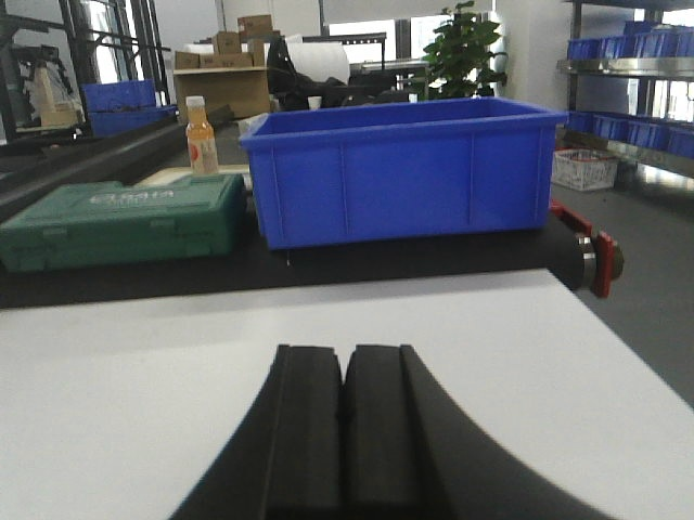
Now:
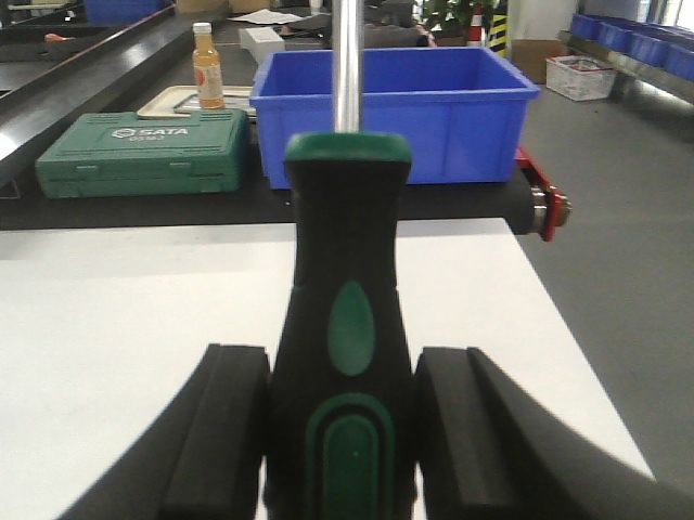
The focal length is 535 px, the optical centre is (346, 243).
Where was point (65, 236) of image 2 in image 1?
[22, 314]
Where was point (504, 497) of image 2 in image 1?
on the gripper
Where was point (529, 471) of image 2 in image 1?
on the gripper
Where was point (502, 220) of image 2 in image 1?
[548, 272]
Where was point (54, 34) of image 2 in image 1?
[58, 144]
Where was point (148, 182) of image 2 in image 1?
[124, 247]
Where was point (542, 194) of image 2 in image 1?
[588, 241]
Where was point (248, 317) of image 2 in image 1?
[237, 393]
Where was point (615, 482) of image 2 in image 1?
on the gripper
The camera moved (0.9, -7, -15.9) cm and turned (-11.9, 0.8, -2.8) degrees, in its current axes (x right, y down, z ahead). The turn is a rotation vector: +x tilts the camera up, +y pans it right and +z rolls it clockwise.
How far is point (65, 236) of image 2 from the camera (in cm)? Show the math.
In image 1: (22, 314)
Lens distortion: small
Corrected for the turn = (22, 314) rotated by (11.9, -0.8, 2.8) degrees = (12, 186)
Shift in x = 12 - 65 = -53 px
Pixels from centre = 12 - 346 = -334 px
Depth = (focal length × move right - pixels from centre × move ahead) / shift = (535 × 0.9 - (-334) × (-15.9)) / (-53) = (481.5 - 5310.6) / (-53) = -4829.1 / (-53) = 91.1 cm
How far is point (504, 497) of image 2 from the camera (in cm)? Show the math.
In image 1: it moves with the camera, so can't triangulate
Depth by eye ≈ 7.6 cm
